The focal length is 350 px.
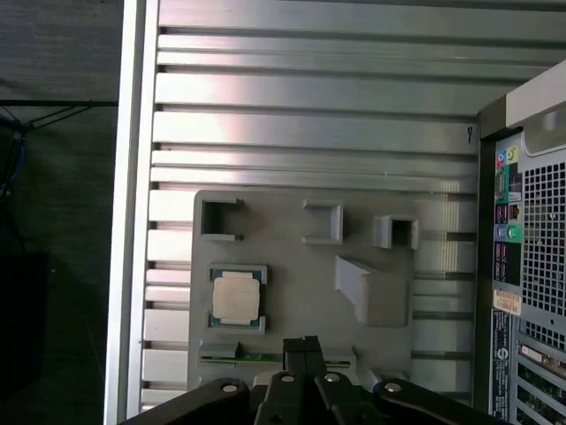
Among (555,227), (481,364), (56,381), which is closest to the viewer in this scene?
(555,227)

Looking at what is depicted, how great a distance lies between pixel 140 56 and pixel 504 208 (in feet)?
1.267

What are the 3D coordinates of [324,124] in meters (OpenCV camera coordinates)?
(0.043, -0.093, 0.355)

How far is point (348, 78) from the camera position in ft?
1.169

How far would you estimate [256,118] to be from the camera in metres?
0.355

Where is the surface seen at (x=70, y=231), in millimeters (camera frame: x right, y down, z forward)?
(-732, 53, 1207)

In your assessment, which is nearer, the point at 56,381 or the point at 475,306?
the point at 475,306

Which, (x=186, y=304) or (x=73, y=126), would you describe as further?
(x=73, y=126)

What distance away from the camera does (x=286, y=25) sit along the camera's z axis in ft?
1.175

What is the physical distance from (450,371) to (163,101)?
0.398 m

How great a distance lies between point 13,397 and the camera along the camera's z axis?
1.183 m

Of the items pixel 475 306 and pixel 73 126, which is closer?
pixel 475 306

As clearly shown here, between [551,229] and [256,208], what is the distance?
24.4 cm

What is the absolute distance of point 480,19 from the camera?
1.169 feet

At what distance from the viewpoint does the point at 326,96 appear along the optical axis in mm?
356

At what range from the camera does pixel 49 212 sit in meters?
1.212

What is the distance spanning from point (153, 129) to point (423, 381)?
0.371 meters

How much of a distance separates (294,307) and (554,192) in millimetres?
234

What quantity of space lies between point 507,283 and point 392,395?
27.0 cm

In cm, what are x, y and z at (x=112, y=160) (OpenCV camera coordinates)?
(-58.9, -19.4, 121.9)

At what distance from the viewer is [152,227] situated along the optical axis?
358 millimetres

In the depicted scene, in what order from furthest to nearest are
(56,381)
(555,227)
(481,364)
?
(56,381) > (481,364) > (555,227)

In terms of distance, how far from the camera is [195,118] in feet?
1.167
